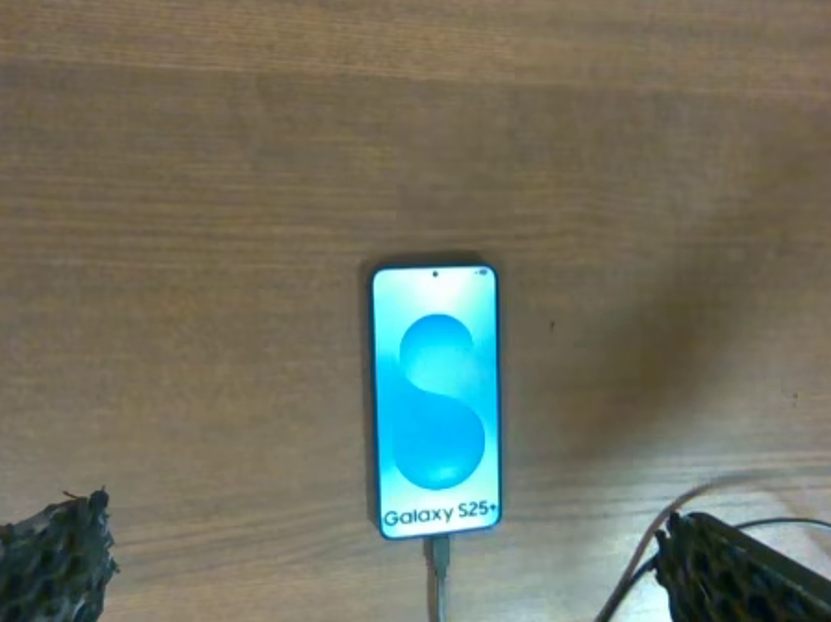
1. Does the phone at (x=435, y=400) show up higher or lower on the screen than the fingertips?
higher
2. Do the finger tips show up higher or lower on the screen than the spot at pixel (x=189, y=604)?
higher
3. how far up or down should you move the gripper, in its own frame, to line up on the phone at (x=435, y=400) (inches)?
down: 4.6 inches
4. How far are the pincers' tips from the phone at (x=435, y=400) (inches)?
approximately 9.9 inches
